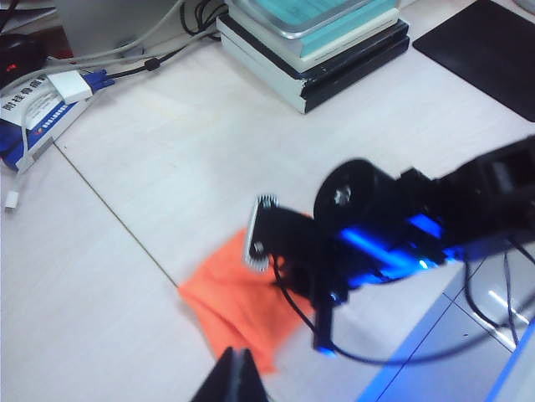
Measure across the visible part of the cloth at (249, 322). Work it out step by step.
Physical span ≈ 14.0 cm
Edges: (211, 256), (273, 363)
Span in pixels = sqrt((273 - 211)^2 + (363 - 256)^2) = 124 px
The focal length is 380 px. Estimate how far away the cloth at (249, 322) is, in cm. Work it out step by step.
Distance = focal length * physical span / span in pixels = 380 * 14.0 / 124 = 42.9 cm
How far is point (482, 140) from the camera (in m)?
0.64
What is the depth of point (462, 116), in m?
0.66
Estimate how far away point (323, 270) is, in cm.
35.0
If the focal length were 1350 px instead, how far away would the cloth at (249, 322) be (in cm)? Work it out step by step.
Distance = focal length * physical span / span in pixels = 1350 * 14.0 / 124 = 152.4 cm
